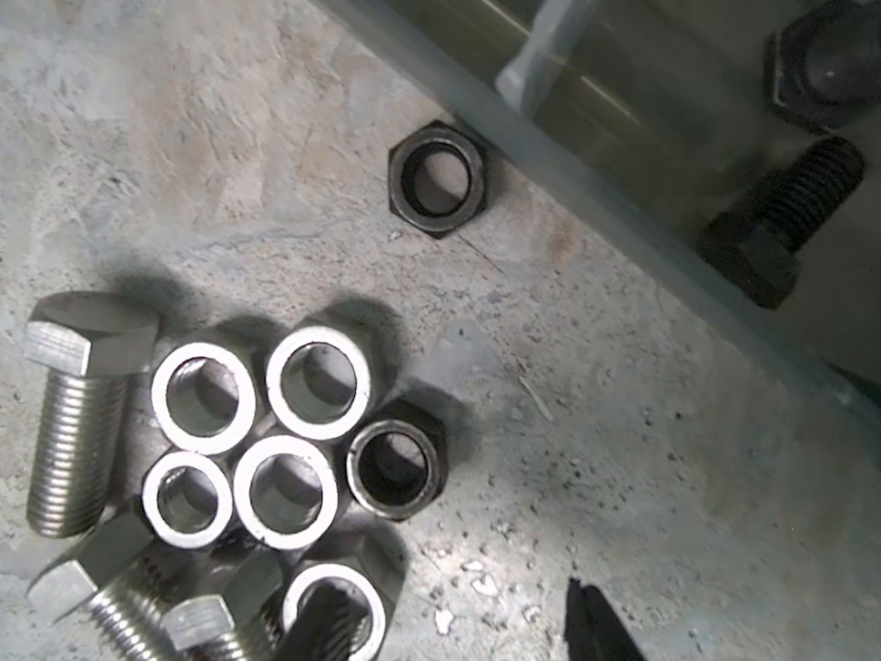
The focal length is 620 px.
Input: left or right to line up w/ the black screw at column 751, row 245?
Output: right
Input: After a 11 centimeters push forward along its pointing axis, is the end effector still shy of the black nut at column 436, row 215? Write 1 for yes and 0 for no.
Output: 0
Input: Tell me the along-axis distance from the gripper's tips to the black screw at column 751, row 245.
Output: 40 millimeters
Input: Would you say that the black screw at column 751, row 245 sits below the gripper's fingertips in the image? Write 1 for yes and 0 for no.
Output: 0
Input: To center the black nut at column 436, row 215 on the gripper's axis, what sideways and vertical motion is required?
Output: left by 1 millimeter, up by 39 millimeters
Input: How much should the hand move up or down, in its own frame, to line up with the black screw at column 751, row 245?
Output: up by 40 millimeters
